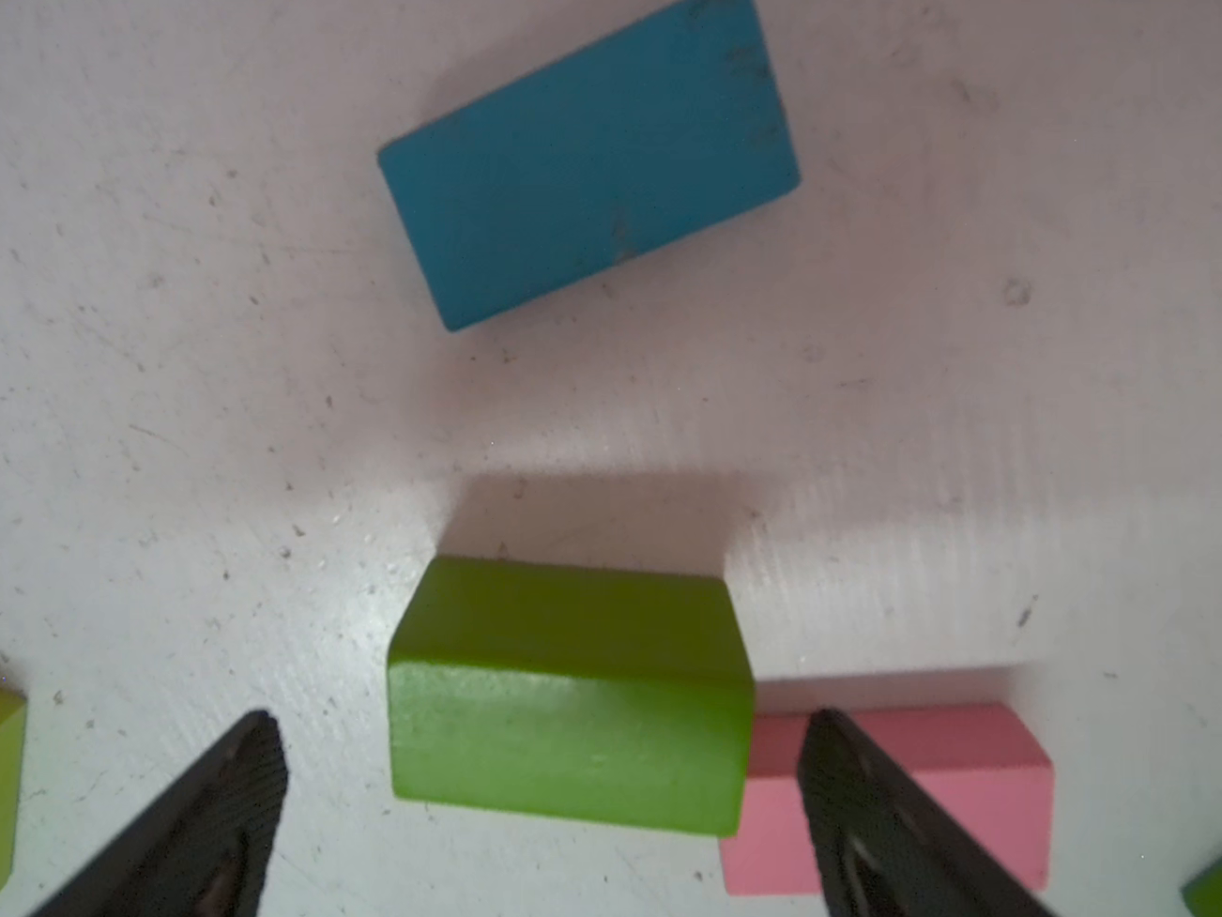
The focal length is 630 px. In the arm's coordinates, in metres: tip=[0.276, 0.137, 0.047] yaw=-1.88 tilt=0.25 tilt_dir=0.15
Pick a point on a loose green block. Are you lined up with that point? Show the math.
Loose green block: pixel (567, 701)
Spot straight below the gripper: (565, 688)
Error right in the picture ≈ 0.001 m
Error up in the picture ≈ -0.002 m
Picture right, in the arm's axes = (cos(yaw), sin(yaw)) = (cos(-1.88), sin(-1.88)) = (-0.304, -0.953)
Picture up, in the arm's axes = (-sin(yaw), cos(yaw)) = (0.953, -0.304)
Move = error right × picture right + error up × picture up = 0.001 × (-0.304, -0.953) + (-0.002) × (0.953, -0.304) = (-0.002, 0.000) m
New position = tip + move = (0.276, 0.137) + (-0.002, 0.000) = (0.274, 0.137) m
Length of the move = √((-0.002)² + 0.000²) = 0.002 m
Lined up (within 0.02 m)? 0.002 < 0.02, so yes
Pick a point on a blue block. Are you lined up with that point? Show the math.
Blue block: pixel (590, 151)
Spot straight below the gripper: (565, 688)
Error right in the picture ≈ 0.002 m
Error up in the picture ≈ 0.082 m
Picture right, in the arm's axes = (cos(yaw), sin(yaw)) = (cos(-1.88), sin(-1.88)) = (-0.304, -0.953)
Picture up, in the arm's axes = (-sin(yaw), cos(yaw)) = (0.953, -0.304)
Move = error right × picture right + error up × picture up = 0.002 × (-0.304, -0.953) + 0.082 × (0.953, -0.304) = (0.078, -0.027) m
New position = tip + move = (0.276, 0.137) + (0.078, -0.027) = (0.354, 0.110) m
Length of the move = √(0.078² + (-0.027)²) = 0.083 m
Lined up (within 0.02 m)? 0.083 ≥ 0.02, so no
